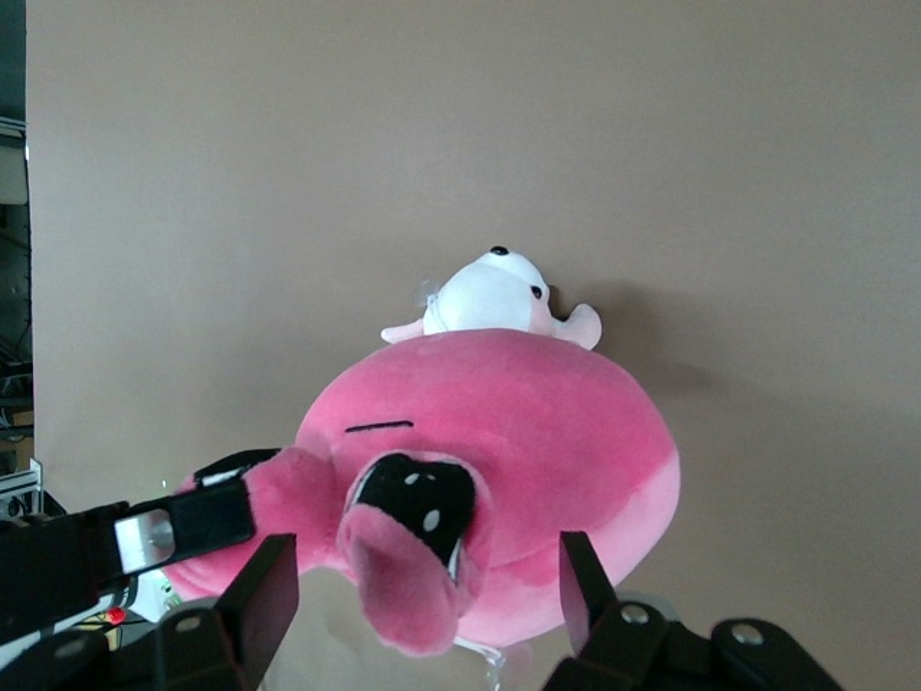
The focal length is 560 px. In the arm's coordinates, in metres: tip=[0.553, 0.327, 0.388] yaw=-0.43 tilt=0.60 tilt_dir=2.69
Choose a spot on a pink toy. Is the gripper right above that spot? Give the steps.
Pink toy: at (436, 471)
Going straight down, the gripper lands at: (449, 536)
Gap right in the picture ≈ -0.012 m
Gap up in the picture ≈ 0.017 m
Picture right, in the arm's axes = (cos(yaw), sin(yaw)) = (cos(-0.43), sin(-0.43)) = (0.909, -0.417)
Picture up, in the arm's axes = (-sin(yaw), cos(yaw)) = (0.417, 0.909)
Move = gap right · picture right + gap up · picture up = -0.012 · (0.909, -0.417) + 0.017 · (0.417, 0.909) = (-0.004, 0.020) m
New position = tip + move = (0.553, 0.327) + (-0.004, 0.020) = (0.549, 0.347) m
Distance to move = √((-0.004)² + 0.020²) = 0.02040 m
Lined up (within 0.02 m)? 0.02040 ≥ 0.02, so no
